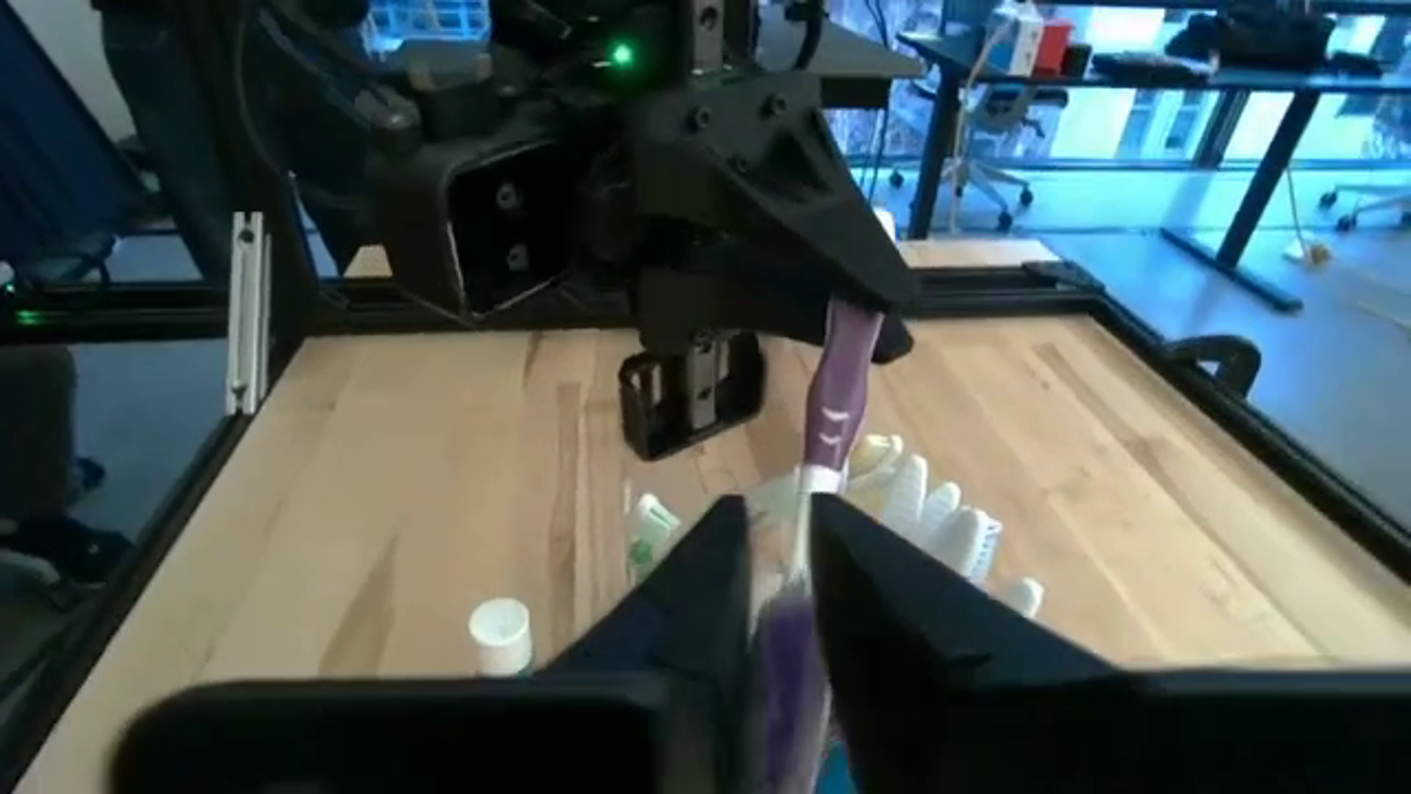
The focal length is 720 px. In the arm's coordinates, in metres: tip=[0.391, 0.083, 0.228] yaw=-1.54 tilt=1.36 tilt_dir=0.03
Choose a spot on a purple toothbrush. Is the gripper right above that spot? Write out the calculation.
Purple toothbrush: at (836, 409)
Where the gripper would land: below the image
Error right in the image ~ 0.014 m
Error up in the image ~ 0.048 m
Image right, in the arm's axes = (cos(yaw), sin(yaw)) = (cos(-1.54), sin(-1.54)) = (0.031, -1.000)
Image up, in the arm's axes = (-sin(yaw), cos(yaw)) = (1.000, 0.031)
Move = error right * image right + error up * image up = 0.014 * (0.031, -1.000) + 0.048 * (1.000, 0.031) = (0.048, -0.013) m
Target = tip + move = (0.391, 0.083) + (0.048, -0.013) = (0.439, 0.070) m
Length of the move = sqrt(0.048**2 + (-0.013)**2) = 0.050 m
Lined up (within 0.02 m)? 0.050 >= 0.02, so no
